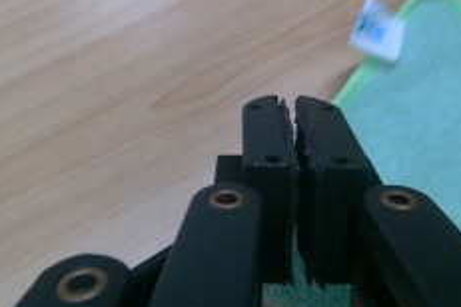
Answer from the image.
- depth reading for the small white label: 210 millimeters
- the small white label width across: 22 millimeters
